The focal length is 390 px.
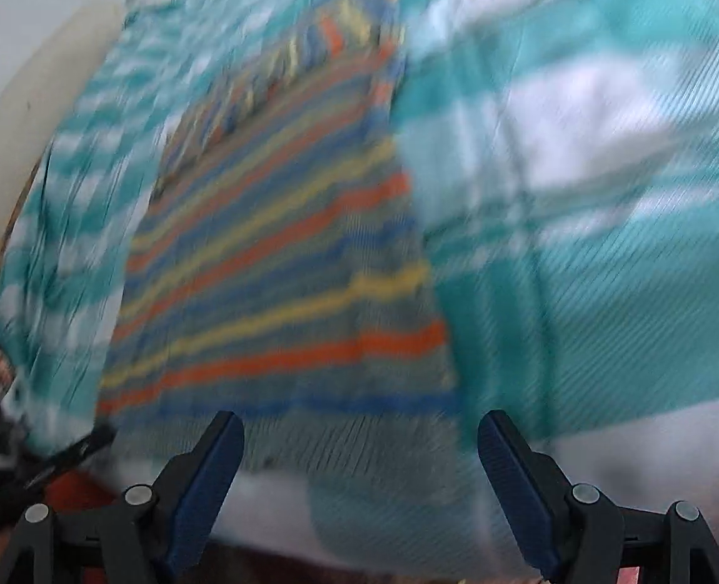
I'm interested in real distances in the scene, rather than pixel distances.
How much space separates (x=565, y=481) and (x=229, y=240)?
25.8 centimetres

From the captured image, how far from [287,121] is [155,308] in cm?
19.9

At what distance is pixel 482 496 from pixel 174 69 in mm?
1025

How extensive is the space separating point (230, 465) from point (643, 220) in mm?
156

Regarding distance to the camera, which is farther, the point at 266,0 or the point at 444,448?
the point at 266,0

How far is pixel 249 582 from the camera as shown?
0.649 meters

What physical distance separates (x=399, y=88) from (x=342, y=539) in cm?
25.1

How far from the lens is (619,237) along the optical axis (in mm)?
111

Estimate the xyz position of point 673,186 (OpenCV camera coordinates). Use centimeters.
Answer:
(11.6, -4.1, 10.3)

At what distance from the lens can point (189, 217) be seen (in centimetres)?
33.9

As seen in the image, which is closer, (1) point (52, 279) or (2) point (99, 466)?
(2) point (99, 466)

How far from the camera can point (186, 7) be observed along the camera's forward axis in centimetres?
116.4

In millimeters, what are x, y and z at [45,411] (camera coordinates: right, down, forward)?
(-532, 191, 467)

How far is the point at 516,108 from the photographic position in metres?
0.163

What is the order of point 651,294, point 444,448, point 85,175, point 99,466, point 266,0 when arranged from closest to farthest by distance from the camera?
point 651,294 < point 444,448 < point 99,466 < point 266,0 < point 85,175

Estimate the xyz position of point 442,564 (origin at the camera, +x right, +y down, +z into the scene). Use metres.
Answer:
(0.032, 0.101, 0.115)

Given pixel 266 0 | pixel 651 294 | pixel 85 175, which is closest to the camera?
pixel 651 294

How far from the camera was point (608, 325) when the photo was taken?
4.04 inches

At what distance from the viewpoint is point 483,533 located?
10.3cm

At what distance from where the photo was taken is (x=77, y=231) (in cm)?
64.5

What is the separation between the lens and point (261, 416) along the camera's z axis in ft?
0.592

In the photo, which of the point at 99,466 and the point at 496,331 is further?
the point at 99,466

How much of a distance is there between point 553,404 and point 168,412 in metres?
0.247
